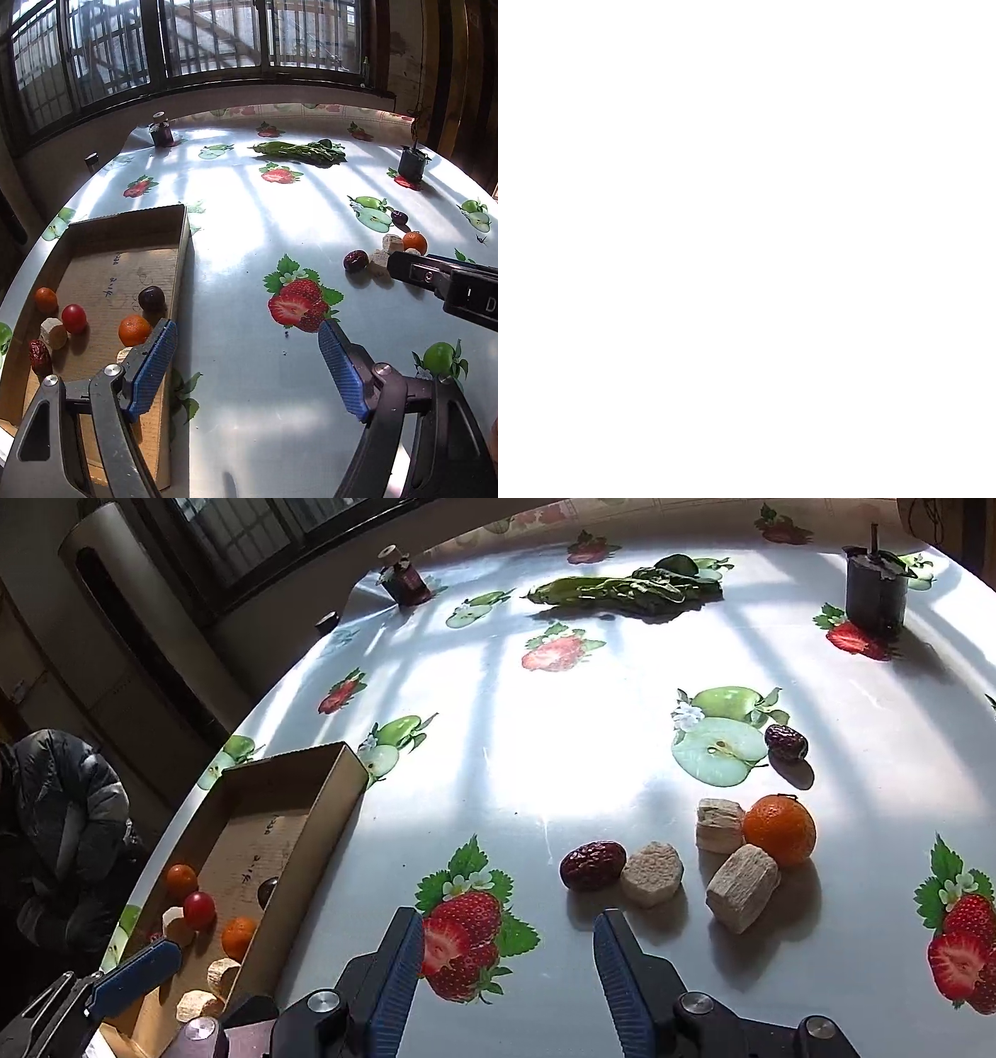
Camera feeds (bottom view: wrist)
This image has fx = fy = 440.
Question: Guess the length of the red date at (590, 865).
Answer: ~3.2cm

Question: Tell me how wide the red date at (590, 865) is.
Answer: ~2.2cm

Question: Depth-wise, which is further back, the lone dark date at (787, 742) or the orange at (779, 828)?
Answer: the lone dark date

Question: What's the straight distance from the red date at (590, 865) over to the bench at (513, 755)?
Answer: ~11.6cm

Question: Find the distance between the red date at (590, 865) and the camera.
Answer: ~19.4cm

